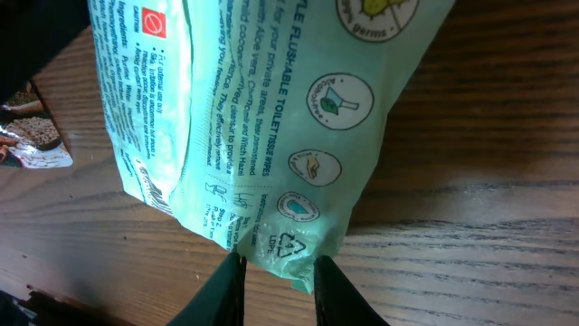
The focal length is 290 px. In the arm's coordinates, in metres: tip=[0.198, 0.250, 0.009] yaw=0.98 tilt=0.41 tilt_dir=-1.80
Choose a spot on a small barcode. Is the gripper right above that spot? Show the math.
Small barcode: at (154, 193)
Spot straight below the gripper: (286, 269)
Offset right in the picture ≈ -0.046 m
Offset up in the picture ≈ 0.020 m
Picture right, in the arm's axes = (cos(yaw), sin(yaw)) = (cos(0.98), sin(0.98)) = (0.557, 0.830)
Picture up, in the arm's axes = (-sin(yaw), cos(yaw)) = (-0.830, 0.557)
Move = offset right × picture right + offset up × picture up = -0.046 × (0.557, 0.830) + 0.020 × (-0.830, 0.557) = (-0.042, -0.027) m
Target = tip + move = (0.198, 0.250) + (-0.042, -0.027) = (0.156, 0.223) m
Distance to move = √((-0.042)² + (-0.027)²) = 0.050 m
Lined up (within 0.02 m)? 0.050 ≥ 0.02, so no
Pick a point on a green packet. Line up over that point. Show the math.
Green packet: at (251, 86)
Spot straight below the gripper: (286, 269)
Offset right in the picture ≈ -0.006 m
Offset up in the picture ≈ 0.061 m
Picture right, in the arm's axes = (cos(yaw), sin(yaw)) = (cos(0.98), sin(0.98)) = (0.557, 0.830)
Picture up, in the arm's axes = (-sin(yaw), cos(yaw)) = (-0.830, 0.557)
Move = offset right × picture right + offset up × picture up = -0.006 × (0.557, 0.830) + 0.061 × (-0.830, 0.557) = (-0.054, 0.029) m
Target = tip + move = (0.198, 0.250) + (-0.054, 0.029) = (0.144, 0.279) m
Distance to move = √((-0.054)² + 0.029²) = 0.061 m
Lined up before the move (within 0.02 m)? 0.061 ≥ 0.02, so no
